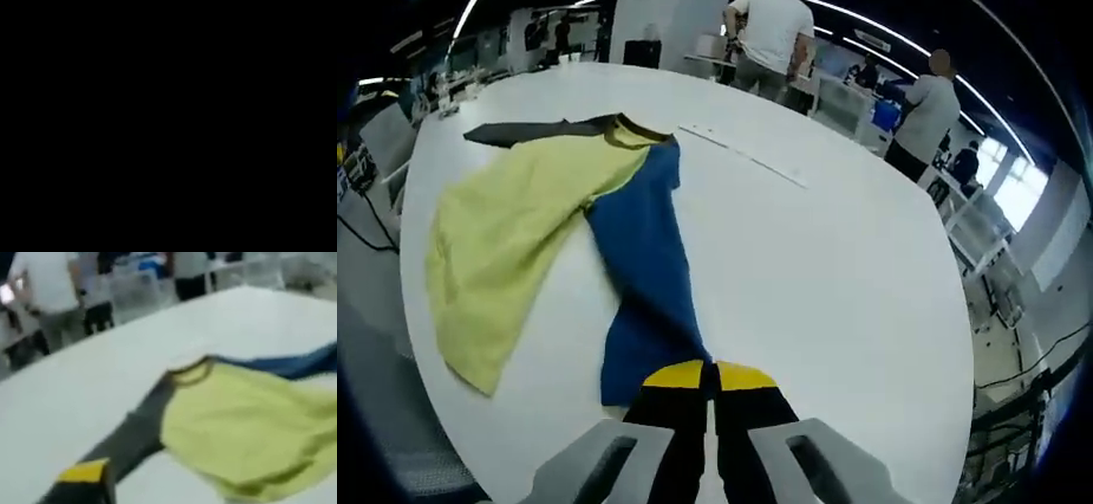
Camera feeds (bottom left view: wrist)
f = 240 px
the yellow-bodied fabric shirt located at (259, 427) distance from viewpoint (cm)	37.4
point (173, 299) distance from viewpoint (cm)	213.7
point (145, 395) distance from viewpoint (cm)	57.6
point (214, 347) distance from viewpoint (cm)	70.3
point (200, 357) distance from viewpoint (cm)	67.1
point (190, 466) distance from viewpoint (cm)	36.0
